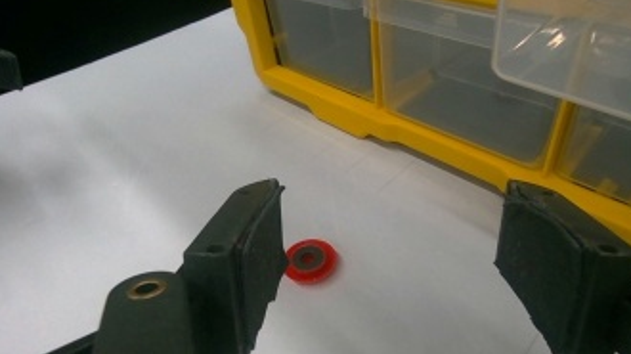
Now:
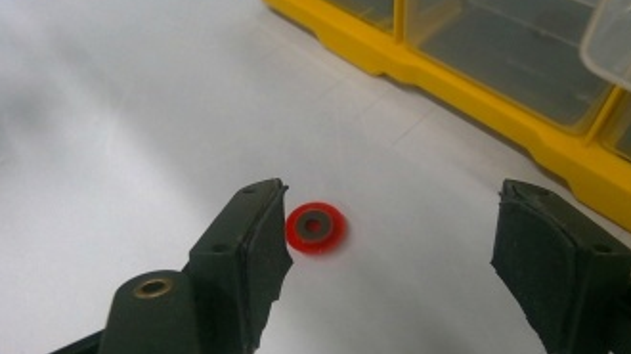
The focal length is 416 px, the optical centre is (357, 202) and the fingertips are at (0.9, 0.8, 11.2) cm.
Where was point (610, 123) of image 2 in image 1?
[562, 155]
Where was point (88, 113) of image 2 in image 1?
[109, 179]
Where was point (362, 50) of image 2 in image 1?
[349, 116]
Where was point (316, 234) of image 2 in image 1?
[310, 265]
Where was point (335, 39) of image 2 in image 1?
[326, 109]
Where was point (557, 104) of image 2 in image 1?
[517, 145]
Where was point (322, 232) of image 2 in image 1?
[316, 263]
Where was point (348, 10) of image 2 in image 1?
[337, 86]
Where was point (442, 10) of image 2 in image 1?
[416, 81]
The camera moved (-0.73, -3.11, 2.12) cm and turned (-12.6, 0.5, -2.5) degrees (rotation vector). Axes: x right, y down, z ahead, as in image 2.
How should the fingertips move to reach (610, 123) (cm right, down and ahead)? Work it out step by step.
Same point in image 1: (562, 155)
Lens distortion: small
Corrected for the turn = (562, 155) rotated by (12.6, -0.5, 2.5) degrees = (571, 68)
Disparity in y = 68 − 123 = -55 px
Pixels from centre = 68 − 202 = -134 px
Depth = (focal length × move down − pixels from centre × move ahead) / disparity = (416 × (-3.11) − (-134) × 2.12) / (-55) = (-1293.76 − (-284.08)) / (-55) = -1009.68 / (-55) = 18.4 cm
Right of the camera = (x − centre x) × depth / focal length = (610 − 357) × 18.4 / 416 = 11.2 cm
Down from the camera = (y − centre y) × depth / focal length = (123 − 202) × 18.4 / 416 = -3.5 cm
Offset = (right, down, depth) − fingertips = (11.2, -3.5, 18.4) − (0.9, 0.8, 11.2) = (10.3, -4.3, 7.2) cm
Between the fingers? no
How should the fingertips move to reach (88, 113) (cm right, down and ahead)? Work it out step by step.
Same point in image 1: (109, 179)
Lens distortion: small
Corrected for the turn = (109, 179) rotated by (12.6, -0.5, 2.5) degrees = (97, 73)
Disparity in y = 73 − 113 = -40 px
Pixels from centre = 73 − 202 = -129 px
Depth = (focal length × move down − pixels from centre × move ahead) / disparity = (416 × (-3.11) − (-129) × 2.12) / (-40) = (-1293.76 − (-273.48)) / (-40) = -1020.28 / (-40) = 25.5 cm
Right of the camera = (x − centre x) × depth / focal length = (88 − 357) × 25.5 / 416 = -16.5 cm
Down from the camera = (y − centre y) × depth / focal length = (113 − 202) × 25.5 / 416 = -5.5 cm
Offset = (right, down, depth) − fingertips = (-16.5, -5.5, 25.5) − (0.9, 0.8, 11.2) = (-17.4, -6.3, 14.3) cm
Between the fingers? no
